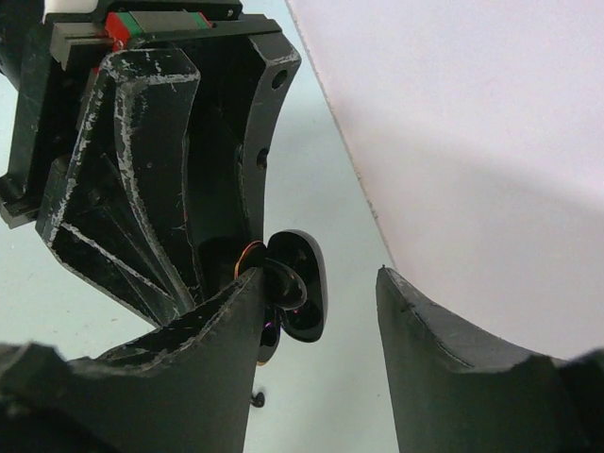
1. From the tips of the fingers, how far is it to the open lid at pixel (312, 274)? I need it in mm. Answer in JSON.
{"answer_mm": 4}
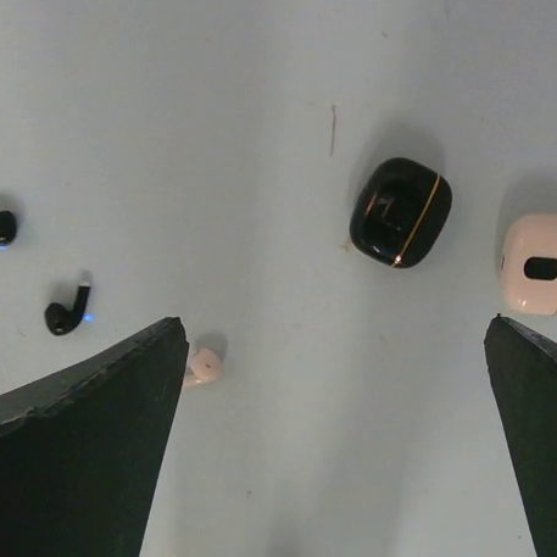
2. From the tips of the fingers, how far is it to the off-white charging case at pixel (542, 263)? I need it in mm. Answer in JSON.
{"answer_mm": 161}
